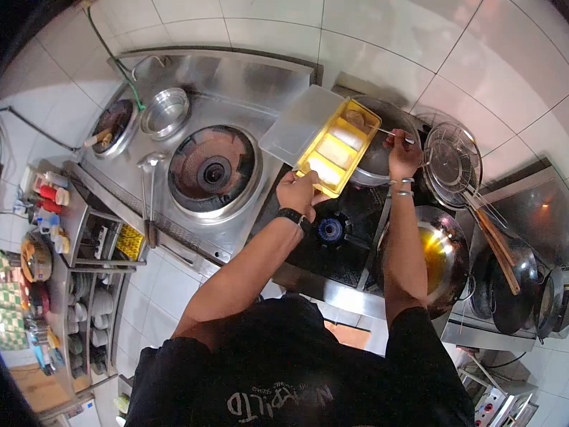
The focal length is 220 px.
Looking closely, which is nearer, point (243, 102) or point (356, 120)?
point (356, 120)

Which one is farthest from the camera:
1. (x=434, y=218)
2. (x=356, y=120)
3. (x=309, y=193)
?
(x=434, y=218)

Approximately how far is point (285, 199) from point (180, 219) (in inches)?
24.65

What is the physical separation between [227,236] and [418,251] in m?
0.660

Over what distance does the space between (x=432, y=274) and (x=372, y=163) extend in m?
0.460

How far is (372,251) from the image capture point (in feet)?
2.278

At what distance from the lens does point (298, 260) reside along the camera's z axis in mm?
695

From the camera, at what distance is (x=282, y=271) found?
2.263ft

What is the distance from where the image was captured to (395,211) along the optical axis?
0.421m

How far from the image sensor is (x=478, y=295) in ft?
2.123

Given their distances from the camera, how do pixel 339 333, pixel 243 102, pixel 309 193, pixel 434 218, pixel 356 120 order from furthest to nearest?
pixel 339 333, pixel 243 102, pixel 434 218, pixel 356 120, pixel 309 193

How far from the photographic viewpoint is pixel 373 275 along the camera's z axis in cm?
66.5

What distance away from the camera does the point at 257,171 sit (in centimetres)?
85.5

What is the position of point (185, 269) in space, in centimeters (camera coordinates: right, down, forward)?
(-72.2, 40.0, 143.1)

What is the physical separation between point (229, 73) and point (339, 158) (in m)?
0.930

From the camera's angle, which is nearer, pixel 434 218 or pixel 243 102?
pixel 434 218

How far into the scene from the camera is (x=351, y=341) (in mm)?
1236

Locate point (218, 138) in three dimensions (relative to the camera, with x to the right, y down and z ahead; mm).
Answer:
(-289, -320, 871)

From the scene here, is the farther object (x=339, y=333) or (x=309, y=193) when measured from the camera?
(x=339, y=333)

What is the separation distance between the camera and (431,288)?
0.627 m

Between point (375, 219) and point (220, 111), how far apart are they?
828 millimetres

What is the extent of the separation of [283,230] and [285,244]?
0.079ft

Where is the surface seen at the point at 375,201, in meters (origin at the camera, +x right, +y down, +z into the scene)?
(0.312, -0.044, 0.711)
